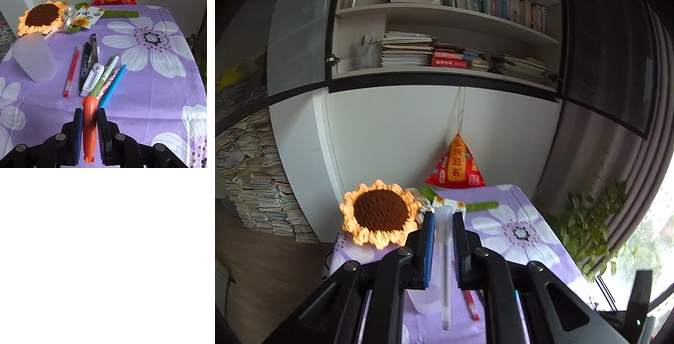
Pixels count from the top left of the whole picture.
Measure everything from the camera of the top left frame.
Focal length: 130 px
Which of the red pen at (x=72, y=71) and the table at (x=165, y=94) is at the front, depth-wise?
the table

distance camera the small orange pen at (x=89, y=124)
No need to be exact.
approx. 12 centimeters

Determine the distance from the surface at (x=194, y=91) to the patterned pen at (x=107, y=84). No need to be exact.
approx. 19 centimeters

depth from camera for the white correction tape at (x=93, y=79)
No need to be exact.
approx. 25 centimeters

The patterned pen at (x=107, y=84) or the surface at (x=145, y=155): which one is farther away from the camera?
the patterned pen at (x=107, y=84)

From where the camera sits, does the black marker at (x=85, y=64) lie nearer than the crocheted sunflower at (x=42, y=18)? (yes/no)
yes

